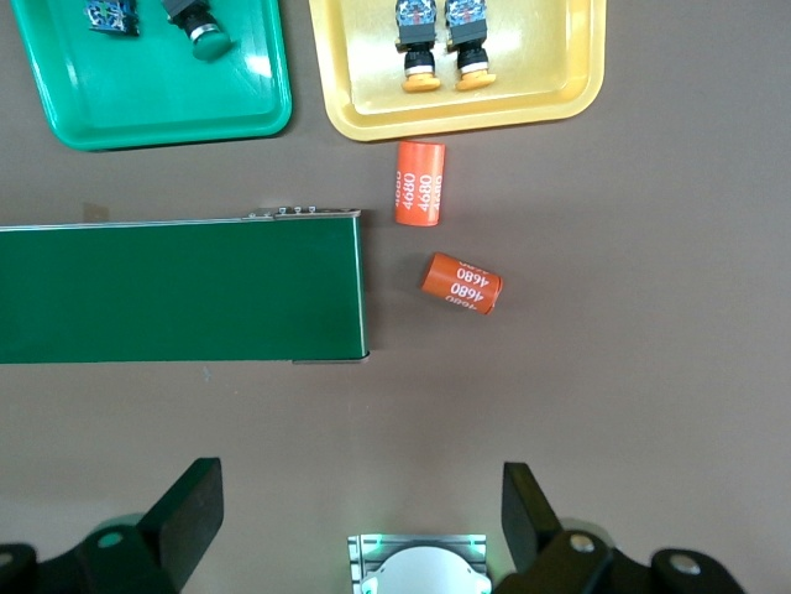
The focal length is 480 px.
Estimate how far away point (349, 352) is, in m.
0.509
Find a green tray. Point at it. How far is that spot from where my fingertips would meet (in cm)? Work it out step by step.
Where the fingertips would meet: at (367, 473), depth ≈ 16.4 cm
Green tray: at (147, 111), depth ≈ 49.7 cm
Ahead = object depth − fingertip depth = 49.7 − 16.4 = 33.3 cm
Right of the fingertips ≈ -25.2 cm
Down from the fingertips ≈ -25.6 cm
Total distance = √(ahead² + right² + down²) = √(33.3² + (-25.2)² + (-25.6)²) = 49.0 cm
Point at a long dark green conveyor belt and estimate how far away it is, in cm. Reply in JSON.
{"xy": [173, 291], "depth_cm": 48.9}
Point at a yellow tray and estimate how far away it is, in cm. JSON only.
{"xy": [532, 104], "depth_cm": 46.7}
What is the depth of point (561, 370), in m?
0.581
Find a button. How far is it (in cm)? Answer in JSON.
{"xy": [198, 26], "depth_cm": 44.3}
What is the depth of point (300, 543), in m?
0.697
